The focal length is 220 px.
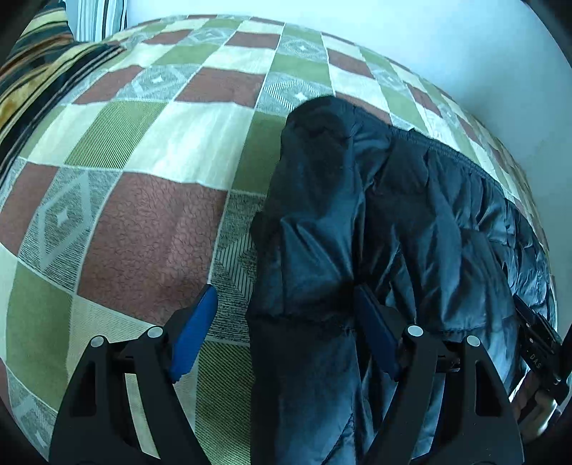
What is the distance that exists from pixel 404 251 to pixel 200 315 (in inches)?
4.61

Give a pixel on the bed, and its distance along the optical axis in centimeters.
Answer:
[150, 222], 13.5 centimeters

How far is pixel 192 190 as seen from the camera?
15.4 centimetres

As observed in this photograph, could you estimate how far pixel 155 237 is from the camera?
0.13 m

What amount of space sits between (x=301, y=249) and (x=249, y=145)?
0.12 meters

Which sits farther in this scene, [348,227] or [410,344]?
[348,227]

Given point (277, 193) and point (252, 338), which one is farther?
point (277, 193)

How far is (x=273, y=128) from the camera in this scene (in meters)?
0.20

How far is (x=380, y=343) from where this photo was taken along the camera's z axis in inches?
3.02

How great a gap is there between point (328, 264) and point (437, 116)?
1.595 ft

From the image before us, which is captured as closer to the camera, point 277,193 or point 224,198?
point 277,193

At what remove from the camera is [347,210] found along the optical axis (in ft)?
0.39

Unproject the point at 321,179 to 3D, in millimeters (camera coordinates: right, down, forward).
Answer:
(21, -31, 125)

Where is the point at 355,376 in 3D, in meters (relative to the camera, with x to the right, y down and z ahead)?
(0.035, 0.073, 0.091)

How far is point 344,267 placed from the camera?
11.4cm

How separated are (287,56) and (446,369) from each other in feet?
1.42

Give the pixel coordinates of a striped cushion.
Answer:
[32,82]

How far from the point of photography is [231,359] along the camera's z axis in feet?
0.37

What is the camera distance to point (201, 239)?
140mm
